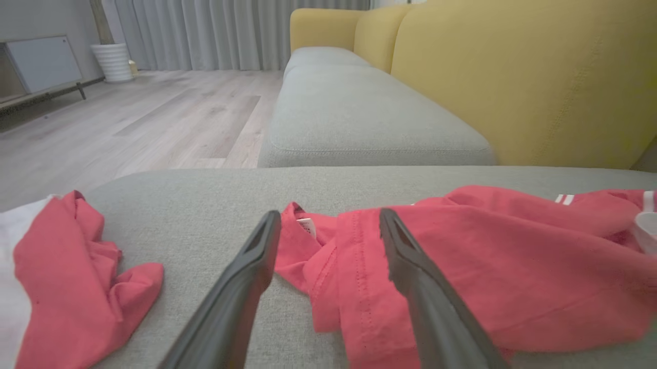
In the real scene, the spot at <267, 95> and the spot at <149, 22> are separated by 215 cm, point to point.
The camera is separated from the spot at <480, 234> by 14 cm.
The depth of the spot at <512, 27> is 58 cm.
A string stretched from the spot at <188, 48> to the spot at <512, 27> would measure 370 cm.
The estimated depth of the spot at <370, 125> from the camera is 59 cm.
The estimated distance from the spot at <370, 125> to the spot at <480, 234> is 48 cm.
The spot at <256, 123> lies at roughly 161 cm from the camera.
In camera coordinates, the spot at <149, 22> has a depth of 292 cm.
